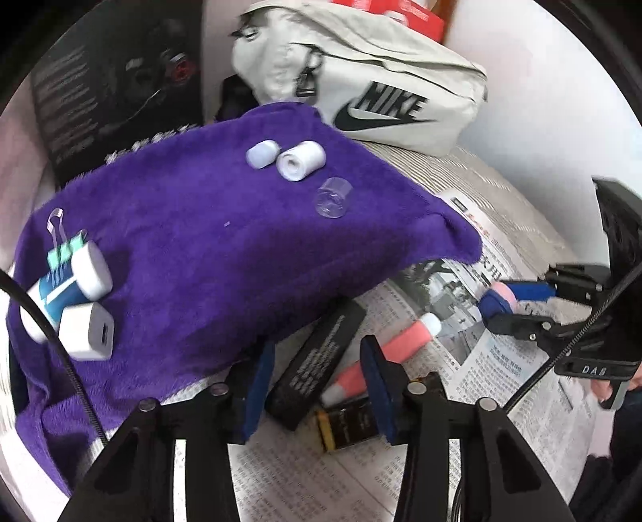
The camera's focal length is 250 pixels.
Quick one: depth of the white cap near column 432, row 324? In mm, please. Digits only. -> 139
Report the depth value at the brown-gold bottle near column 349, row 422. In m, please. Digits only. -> 0.098
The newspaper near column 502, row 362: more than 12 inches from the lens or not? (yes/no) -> no
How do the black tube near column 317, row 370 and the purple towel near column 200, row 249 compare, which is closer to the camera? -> black tube
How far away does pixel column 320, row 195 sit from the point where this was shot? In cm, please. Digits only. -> 17.9
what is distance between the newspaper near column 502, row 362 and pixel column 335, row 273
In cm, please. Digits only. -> 14.9
